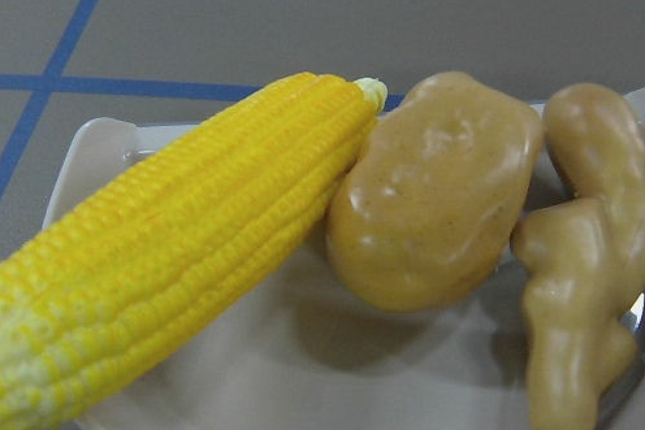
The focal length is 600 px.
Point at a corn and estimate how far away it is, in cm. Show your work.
Location: (113, 286)
Edges: (95, 194), (195, 332)
Span in the image = √((195 − 95)² + (332 − 194)²) = 170 px
Physical span ≈ 4.6 cm
Distance from the camera = focal length × physical span ÷ span in the image = 600 × 4.6 ÷ 170 = 16.2 cm
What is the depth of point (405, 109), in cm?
19.3
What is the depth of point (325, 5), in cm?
31.3
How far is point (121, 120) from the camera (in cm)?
28.8
